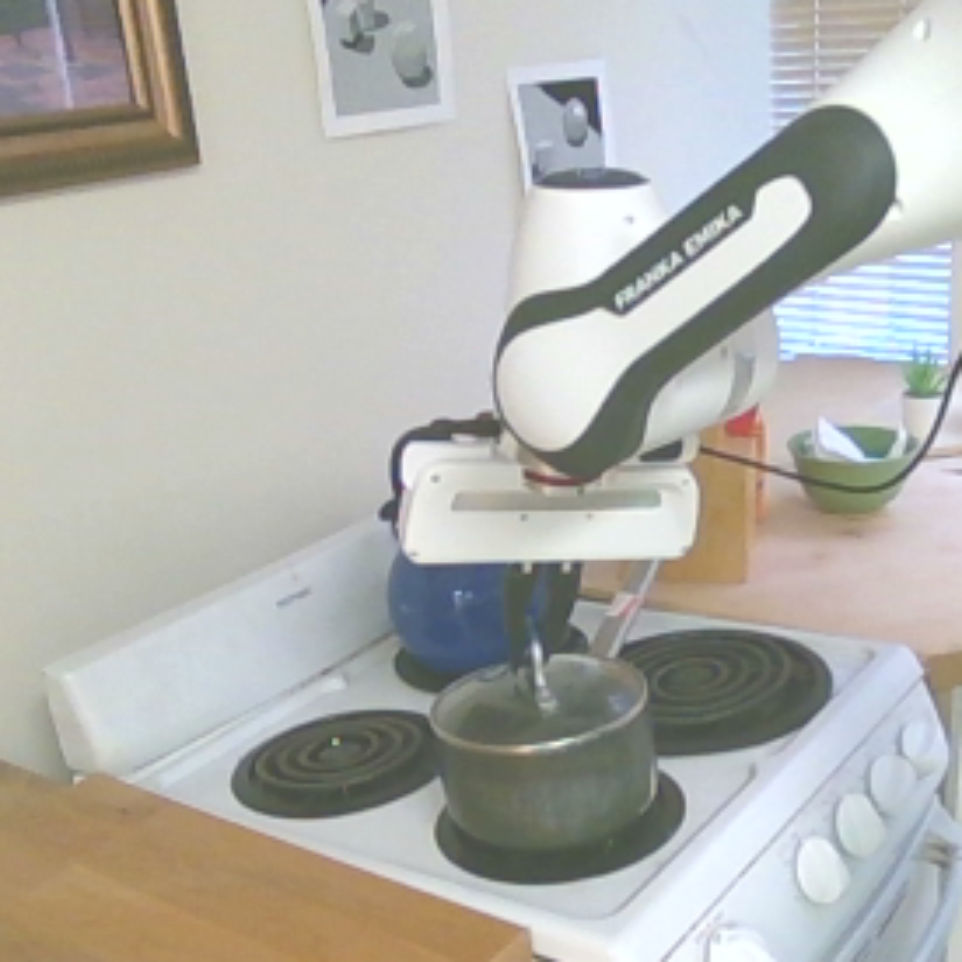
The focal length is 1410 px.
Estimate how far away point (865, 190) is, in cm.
61.4
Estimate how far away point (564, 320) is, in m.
0.72
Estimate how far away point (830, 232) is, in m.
0.63
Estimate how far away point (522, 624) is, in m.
0.98
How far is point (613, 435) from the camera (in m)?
0.73
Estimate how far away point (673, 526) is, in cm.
94.9
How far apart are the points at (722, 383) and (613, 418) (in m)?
0.09
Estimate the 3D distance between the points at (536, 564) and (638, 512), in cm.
7.7
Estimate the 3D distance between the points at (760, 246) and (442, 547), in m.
0.34
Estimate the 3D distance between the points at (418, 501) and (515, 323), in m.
0.18
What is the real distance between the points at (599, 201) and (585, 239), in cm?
2.2
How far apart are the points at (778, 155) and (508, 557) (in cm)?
36.9
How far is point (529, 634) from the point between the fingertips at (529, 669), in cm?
3.9
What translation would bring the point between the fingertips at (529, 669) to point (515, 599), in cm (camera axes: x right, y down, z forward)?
-0.9, -4.9, -4.8
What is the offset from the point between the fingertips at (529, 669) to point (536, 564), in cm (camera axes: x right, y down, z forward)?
0.5, -7.2, -6.0
